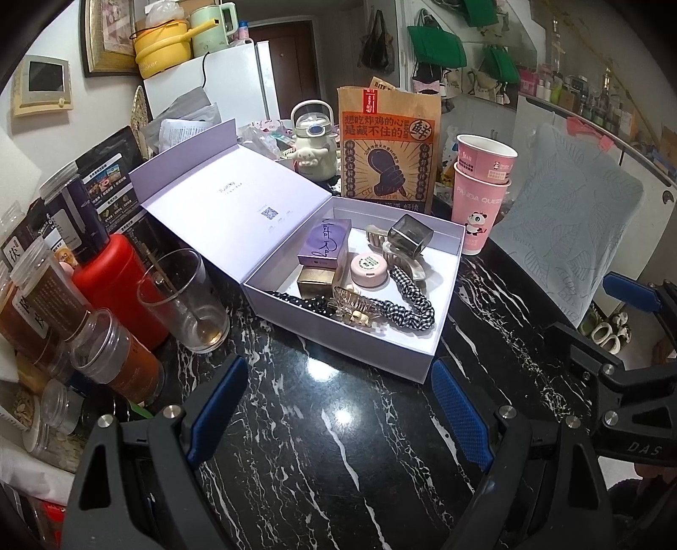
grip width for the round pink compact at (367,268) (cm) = 4.8
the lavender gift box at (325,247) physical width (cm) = 5.2
